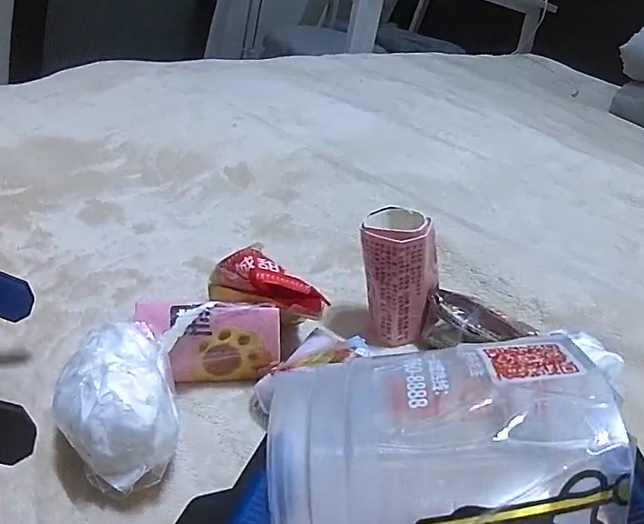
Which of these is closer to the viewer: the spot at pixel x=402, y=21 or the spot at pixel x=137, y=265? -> The spot at pixel x=137, y=265.
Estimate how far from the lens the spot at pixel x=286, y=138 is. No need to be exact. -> About 45cm.
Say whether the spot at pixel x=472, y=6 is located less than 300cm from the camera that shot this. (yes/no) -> Yes.
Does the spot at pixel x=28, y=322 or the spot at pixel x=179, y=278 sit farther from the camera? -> The spot at pixel x=179, y=278.
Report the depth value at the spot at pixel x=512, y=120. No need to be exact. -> About 75cm.
